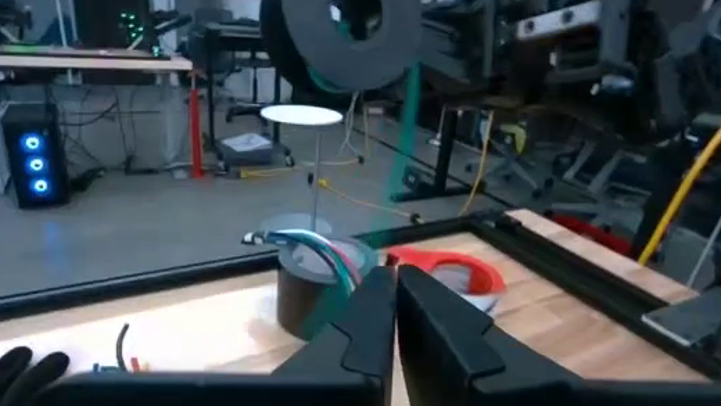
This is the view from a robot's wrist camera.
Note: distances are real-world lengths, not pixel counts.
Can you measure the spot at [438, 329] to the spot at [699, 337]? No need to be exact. 56 centimeters
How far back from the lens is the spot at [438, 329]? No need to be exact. 7 centimeters
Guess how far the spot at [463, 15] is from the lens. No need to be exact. 25 centimeters
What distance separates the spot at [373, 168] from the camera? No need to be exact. 356 centimeters
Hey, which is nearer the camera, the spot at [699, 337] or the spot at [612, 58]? the spot at [612, 58]
